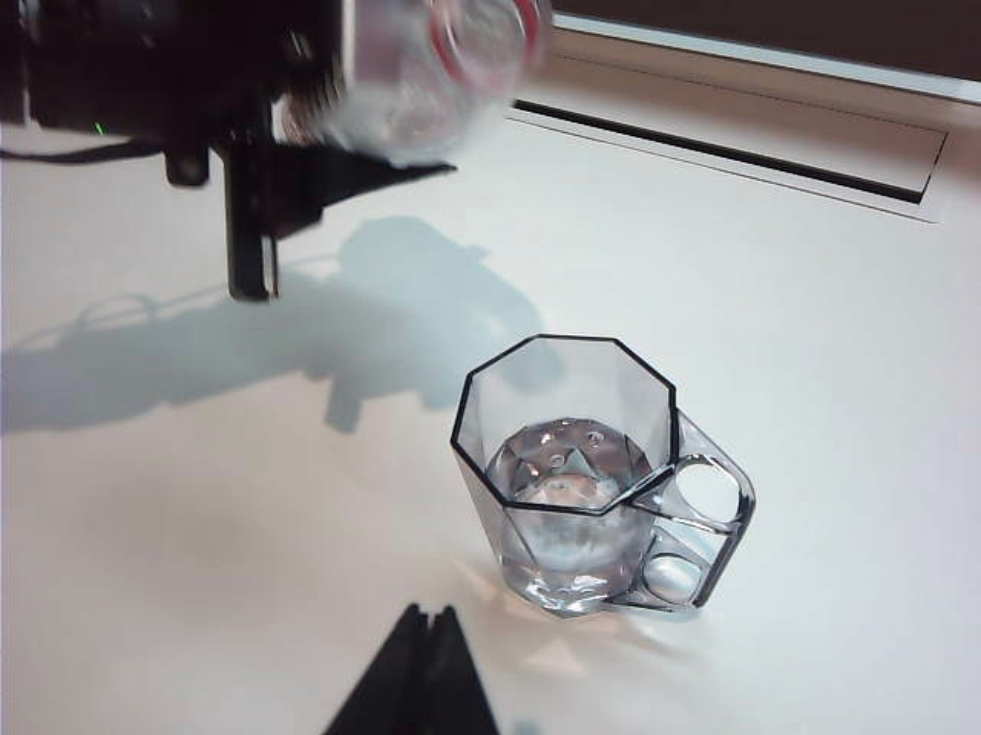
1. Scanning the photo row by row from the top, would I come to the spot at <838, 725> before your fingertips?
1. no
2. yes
1. no
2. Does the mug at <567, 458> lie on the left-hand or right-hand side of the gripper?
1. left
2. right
2. right
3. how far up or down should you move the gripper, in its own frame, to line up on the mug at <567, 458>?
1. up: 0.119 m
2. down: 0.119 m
2. down: 0.119 m
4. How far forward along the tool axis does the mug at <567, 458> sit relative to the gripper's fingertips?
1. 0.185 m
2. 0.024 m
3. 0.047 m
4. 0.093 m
1. 0.185 m
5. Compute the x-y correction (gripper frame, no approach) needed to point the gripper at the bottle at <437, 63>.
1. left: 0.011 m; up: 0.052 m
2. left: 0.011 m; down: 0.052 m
1. left: 0.011 m; up: 0.052 m
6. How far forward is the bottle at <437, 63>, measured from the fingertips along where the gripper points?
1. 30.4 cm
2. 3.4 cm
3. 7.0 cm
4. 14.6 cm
4. 14.6 cm
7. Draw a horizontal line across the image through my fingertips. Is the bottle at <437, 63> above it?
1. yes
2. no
1. yes
